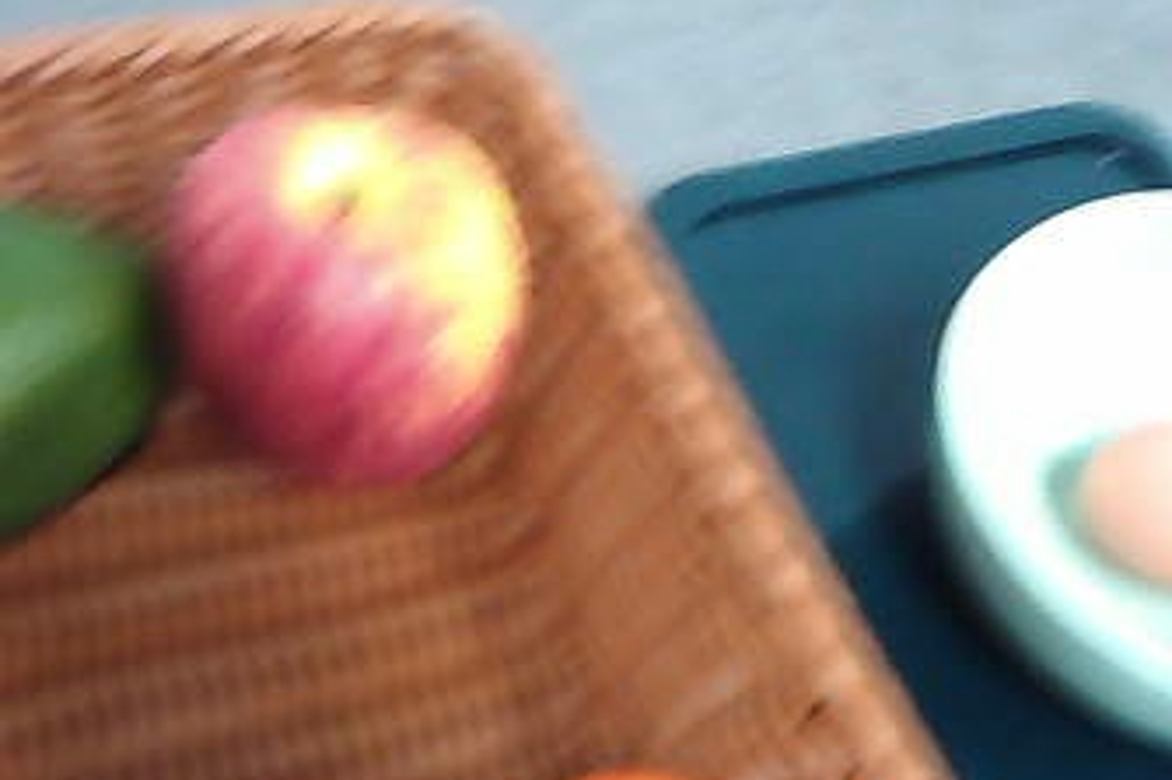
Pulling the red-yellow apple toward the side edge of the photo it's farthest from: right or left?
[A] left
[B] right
[B]
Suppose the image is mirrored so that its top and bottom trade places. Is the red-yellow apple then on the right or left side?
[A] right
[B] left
[B]
